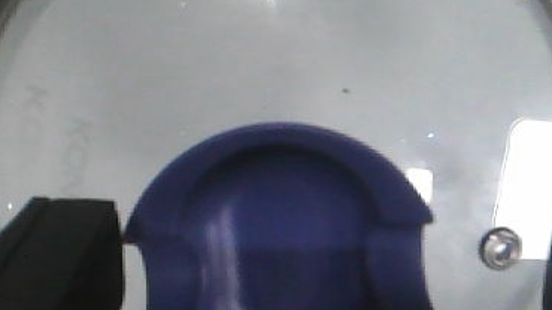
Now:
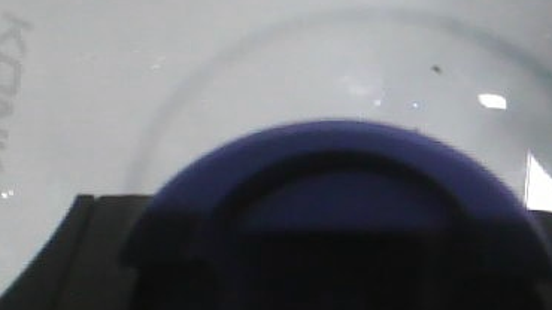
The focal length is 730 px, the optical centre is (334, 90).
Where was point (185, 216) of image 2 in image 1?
on the gripper
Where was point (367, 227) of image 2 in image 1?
moved
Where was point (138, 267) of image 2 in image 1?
on the gripper
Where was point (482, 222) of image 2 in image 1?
on the gripper
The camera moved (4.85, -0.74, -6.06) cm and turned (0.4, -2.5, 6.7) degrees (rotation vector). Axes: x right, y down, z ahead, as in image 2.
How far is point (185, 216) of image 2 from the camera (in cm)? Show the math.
Match in image 1: it moves with the camera, so can't triangulate
Depth by eye ~ 9.1 cm
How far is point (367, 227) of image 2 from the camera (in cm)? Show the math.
Match in image 1: it moved, so can't triangulate
Depth by eye ~ 9.5 cm
